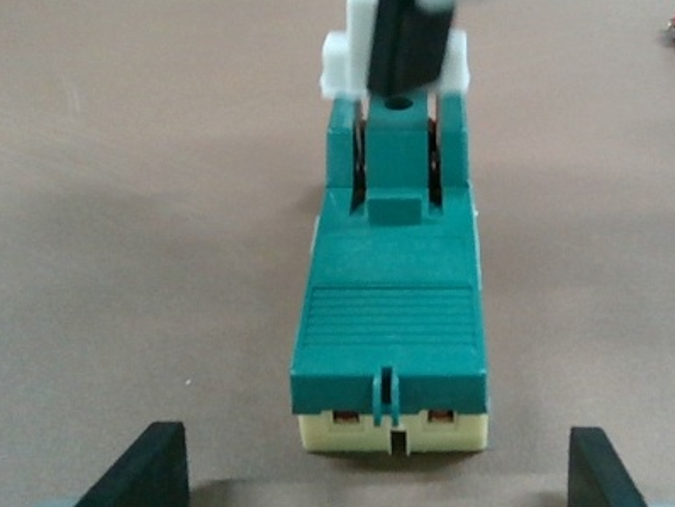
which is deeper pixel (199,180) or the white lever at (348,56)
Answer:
pixel (199,180)
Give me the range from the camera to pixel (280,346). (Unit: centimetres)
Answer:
19.0 centimetres
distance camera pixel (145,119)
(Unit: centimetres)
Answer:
30.2 centimetres
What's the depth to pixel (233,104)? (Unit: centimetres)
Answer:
30.8 centimetres
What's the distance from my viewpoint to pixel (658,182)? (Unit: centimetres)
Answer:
23.8 centimetres
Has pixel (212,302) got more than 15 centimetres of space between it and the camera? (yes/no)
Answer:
yes
